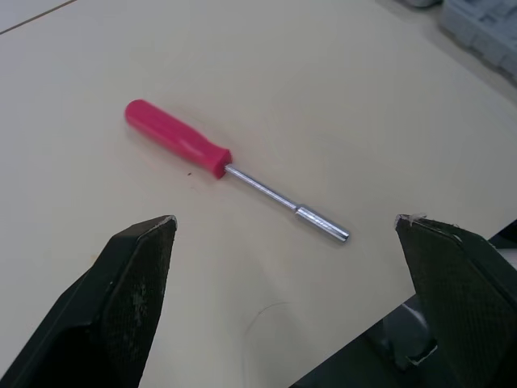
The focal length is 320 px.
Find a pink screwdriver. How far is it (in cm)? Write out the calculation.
Position in the image: (173, 133)
Opposite edges: (127, 106), (346, 238)
Span in the image = sqrt((346 - 127)**2 + (238 - 106)**2) = 256 px
True span ~ 17.0 cm
Depth = focal length * true span / span in the image = 320 * 17.0 / 256 = 21.2 cm
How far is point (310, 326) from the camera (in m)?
0.174
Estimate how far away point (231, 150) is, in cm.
22.5
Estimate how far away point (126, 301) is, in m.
0.064
